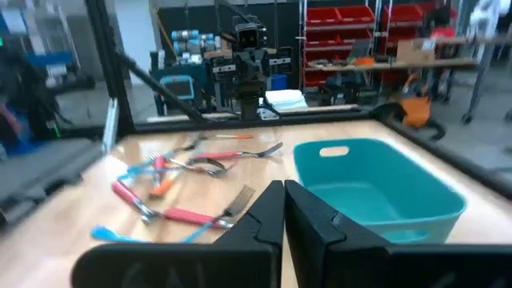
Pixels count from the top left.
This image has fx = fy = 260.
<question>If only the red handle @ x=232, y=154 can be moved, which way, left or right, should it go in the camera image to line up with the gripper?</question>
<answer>Right</answer>
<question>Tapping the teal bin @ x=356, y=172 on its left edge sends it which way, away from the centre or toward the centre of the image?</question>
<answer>Away from the centre</answer>
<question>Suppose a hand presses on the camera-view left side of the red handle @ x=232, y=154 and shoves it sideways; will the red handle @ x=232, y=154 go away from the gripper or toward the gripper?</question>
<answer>Toward the gripper</answer>
